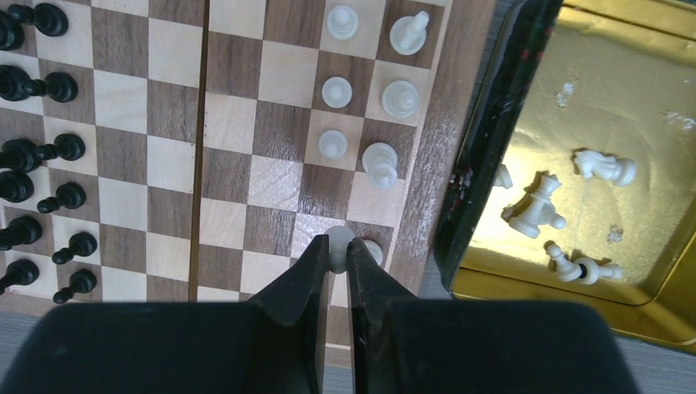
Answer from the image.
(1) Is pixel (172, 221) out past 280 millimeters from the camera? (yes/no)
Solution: No
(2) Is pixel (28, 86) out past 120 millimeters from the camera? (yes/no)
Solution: Yes
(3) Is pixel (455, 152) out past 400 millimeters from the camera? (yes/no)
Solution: No
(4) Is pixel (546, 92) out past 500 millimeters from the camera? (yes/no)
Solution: No
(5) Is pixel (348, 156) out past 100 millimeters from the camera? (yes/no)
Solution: Yes
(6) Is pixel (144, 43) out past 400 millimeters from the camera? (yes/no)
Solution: No
